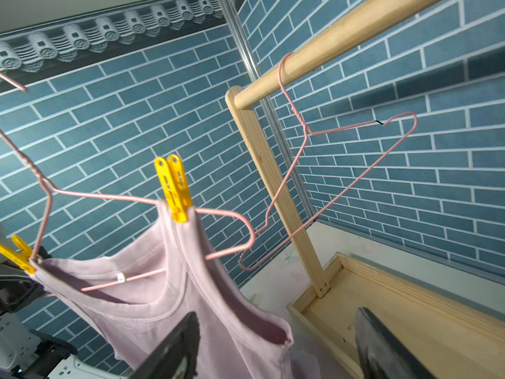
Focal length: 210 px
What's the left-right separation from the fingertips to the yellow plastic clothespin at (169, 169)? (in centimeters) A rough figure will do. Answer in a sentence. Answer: The lateral shift required before the jaws line up with the yellow plastic clothespin at (169, 169) is 9 centimeters to the left.
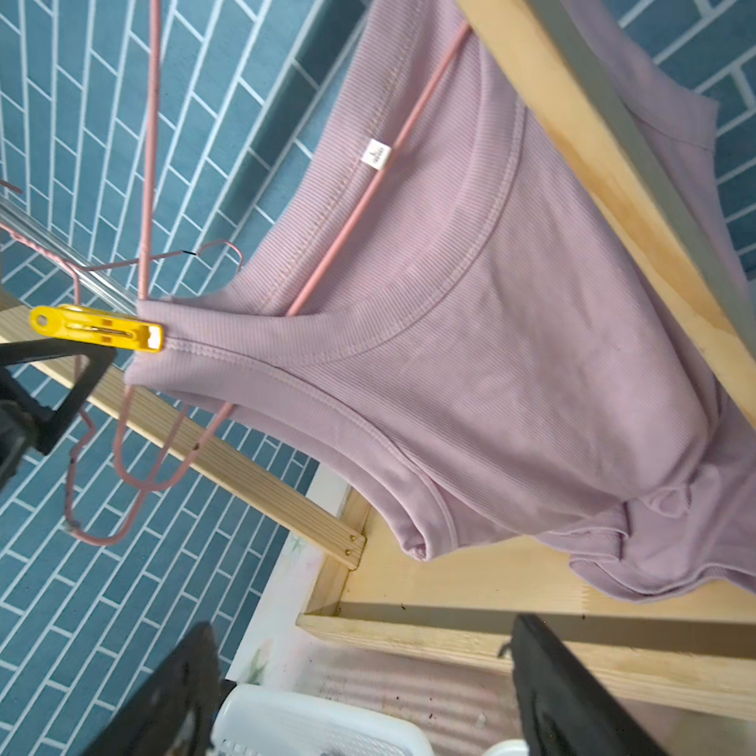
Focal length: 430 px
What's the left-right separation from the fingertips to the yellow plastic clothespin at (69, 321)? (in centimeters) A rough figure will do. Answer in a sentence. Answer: The lateral shift required before the jaws line up with the yellow plastic clothespin at (69, 321) is 13 centimeters to the left.
